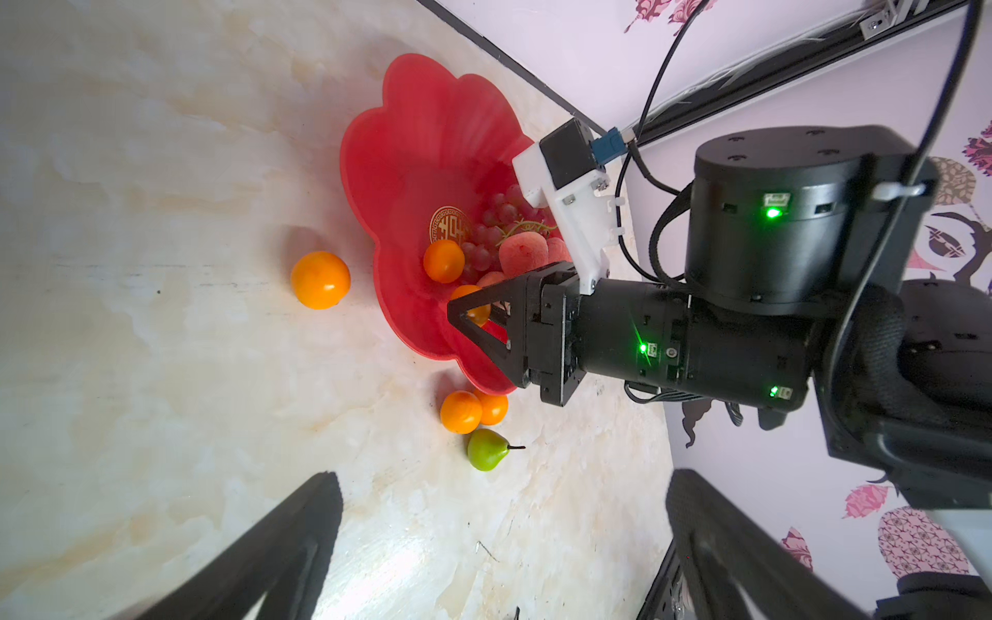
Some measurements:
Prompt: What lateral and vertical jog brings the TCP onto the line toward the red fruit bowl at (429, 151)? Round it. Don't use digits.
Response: Left six centimetres and up six centimetres

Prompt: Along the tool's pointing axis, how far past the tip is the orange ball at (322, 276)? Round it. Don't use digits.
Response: Twelve centimetres

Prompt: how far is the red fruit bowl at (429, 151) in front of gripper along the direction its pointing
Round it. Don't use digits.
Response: Twenty-six centimetres

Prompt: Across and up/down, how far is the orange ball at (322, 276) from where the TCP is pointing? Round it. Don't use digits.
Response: Left ten centimetres and up one centimetre

